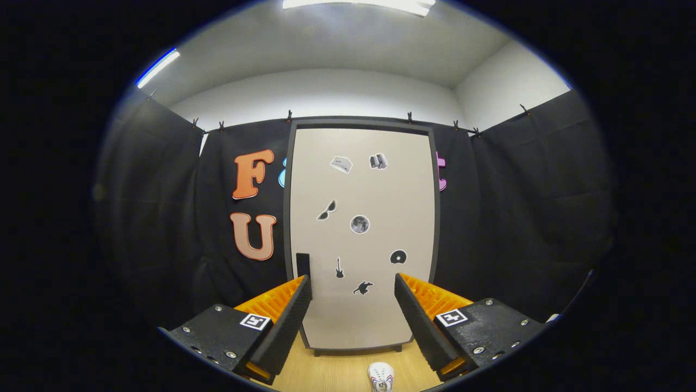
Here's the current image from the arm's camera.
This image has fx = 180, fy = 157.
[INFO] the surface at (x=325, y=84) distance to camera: 130.1 centimetres
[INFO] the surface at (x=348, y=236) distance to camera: 39.9 centimetres
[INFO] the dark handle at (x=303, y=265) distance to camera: 38.6 centimetres
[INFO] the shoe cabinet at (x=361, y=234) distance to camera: 40.1 centimetres
